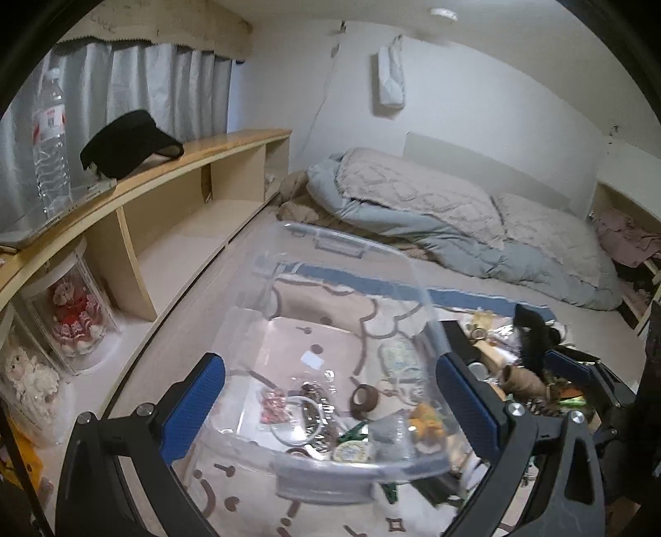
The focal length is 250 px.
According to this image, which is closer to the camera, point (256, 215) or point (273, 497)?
point (273, 497)

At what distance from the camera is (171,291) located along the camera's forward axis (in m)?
0.50

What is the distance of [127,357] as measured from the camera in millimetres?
347

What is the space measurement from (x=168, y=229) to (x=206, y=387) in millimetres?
849

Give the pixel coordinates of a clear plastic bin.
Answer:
(331, 331)

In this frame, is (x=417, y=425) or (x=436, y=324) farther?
(x=417, y=425)

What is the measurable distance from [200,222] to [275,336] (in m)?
0.56

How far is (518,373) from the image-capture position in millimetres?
384

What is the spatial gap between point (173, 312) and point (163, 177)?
0.29 m

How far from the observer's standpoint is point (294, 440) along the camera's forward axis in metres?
0.33

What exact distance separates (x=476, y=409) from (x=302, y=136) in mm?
1293

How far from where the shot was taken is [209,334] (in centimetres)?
46.4

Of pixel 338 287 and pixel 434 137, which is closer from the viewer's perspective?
pixel 338 287

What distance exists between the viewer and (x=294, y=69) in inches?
34.71

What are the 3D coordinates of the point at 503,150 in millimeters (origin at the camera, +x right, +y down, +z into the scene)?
(910, -687, 953)

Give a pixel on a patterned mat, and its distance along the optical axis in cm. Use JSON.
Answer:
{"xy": [248, 488], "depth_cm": 24.5}

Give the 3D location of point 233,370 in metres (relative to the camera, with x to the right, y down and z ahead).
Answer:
(-0.160, 0.147, 0.390)

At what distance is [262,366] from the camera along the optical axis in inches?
16.62

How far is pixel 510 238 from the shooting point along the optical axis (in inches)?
32.13
